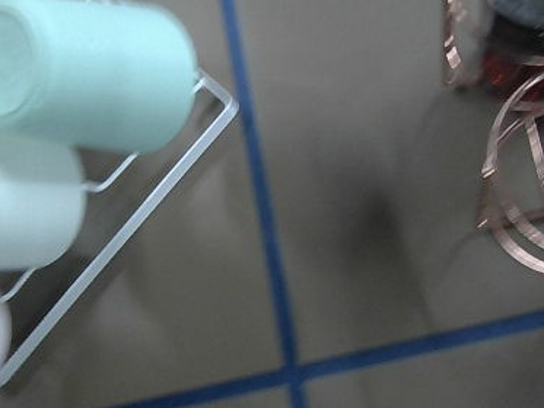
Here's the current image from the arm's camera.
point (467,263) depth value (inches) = 15
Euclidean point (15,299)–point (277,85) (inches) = 8
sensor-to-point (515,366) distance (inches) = 14
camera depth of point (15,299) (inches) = 18
